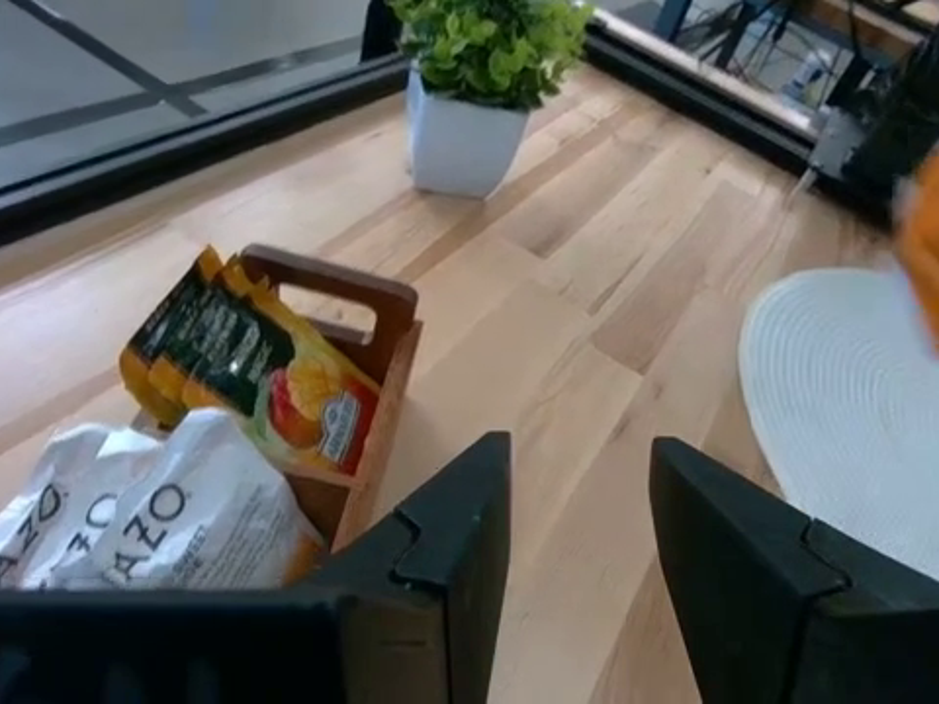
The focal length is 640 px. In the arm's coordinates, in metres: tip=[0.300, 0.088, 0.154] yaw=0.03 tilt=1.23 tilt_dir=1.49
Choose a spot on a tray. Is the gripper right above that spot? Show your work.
Tray: pixel (333, 333)
Spot straight below the gripper: below the picture
Error right in the picture ≈ -0.068 m
Error up in the picture ≈ 0.140 m
Picture right, in the arm's axes = (cos(yaw), sin(yaw)) = (cos(0.03), sin(0.03)) = (1.000, 0.030)
Picture up, in the arm's axes = (-sin(yaw), cos(yaw)) = (-0.030, 1.000)
Move = error right · picture right + error up · picture up = -0.068 · (1.000, 0.030) + 0.140 · (-0.030, 1.000) = (-0.072, 0.138) m
New position = tip + move = (0.300, 0.088) + (-0.072, 0.138) = (0.228, 0.226) m
Length of the move = √((-0.072)² + 0.138²) = 0.156 m
Lined up (within 0.02 m)? 0.156 ≥ 0.02, so no
